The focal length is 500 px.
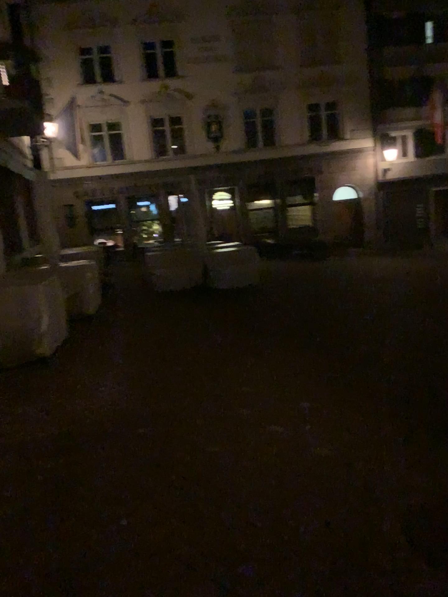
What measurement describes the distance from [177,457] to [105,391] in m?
1.48

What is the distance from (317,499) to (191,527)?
28.6 inches

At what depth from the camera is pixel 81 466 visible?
319 cm

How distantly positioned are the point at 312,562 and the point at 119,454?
154 cm

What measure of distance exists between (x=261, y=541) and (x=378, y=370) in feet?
9.22

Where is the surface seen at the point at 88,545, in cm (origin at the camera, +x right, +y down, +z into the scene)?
(-66, 124, 242)

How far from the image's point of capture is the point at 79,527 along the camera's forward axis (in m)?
2.57

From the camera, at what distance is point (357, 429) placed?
366 centimetres

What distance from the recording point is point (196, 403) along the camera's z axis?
4.23 meters

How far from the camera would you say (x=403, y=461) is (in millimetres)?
3184

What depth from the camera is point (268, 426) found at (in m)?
3.74

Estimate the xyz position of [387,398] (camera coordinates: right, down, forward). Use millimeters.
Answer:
(1393, 906, 4203)

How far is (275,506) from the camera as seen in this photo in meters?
2.71

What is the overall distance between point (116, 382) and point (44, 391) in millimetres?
657

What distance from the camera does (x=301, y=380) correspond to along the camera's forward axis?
15.6 feet

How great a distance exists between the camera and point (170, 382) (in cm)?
477

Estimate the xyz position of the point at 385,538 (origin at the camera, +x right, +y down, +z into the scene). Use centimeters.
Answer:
(79, 120, 242)
